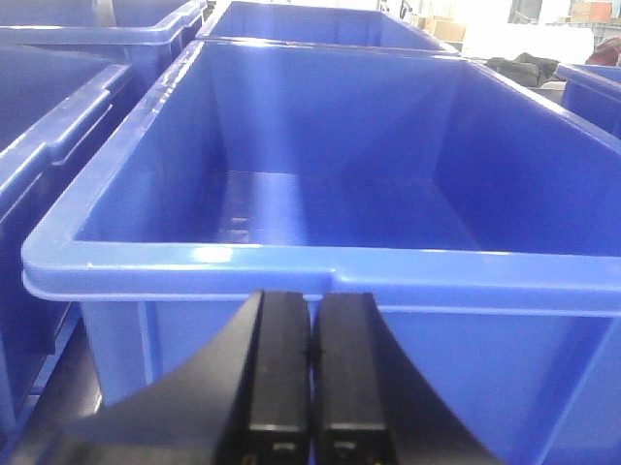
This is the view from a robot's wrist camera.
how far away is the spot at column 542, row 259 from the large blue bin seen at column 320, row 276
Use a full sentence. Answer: The estimated distance from the spot at column 542, row 259 to the large blue bin seen at column 320, row 276 is 3.8in.
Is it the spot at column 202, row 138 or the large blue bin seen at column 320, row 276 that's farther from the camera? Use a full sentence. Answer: Of the spot at column 202, row 138 and the large blue bin seen at column 320, row 276, the more distant from the viewpoint is the spot at column 202, row 138.
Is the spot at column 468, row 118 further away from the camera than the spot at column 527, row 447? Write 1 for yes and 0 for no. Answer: 1
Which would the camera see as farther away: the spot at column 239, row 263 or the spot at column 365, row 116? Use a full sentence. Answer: Of the spot at column 239, row 263 and the spot at column 365, row 116, the camera is farther from the spot at column 365, row 116.
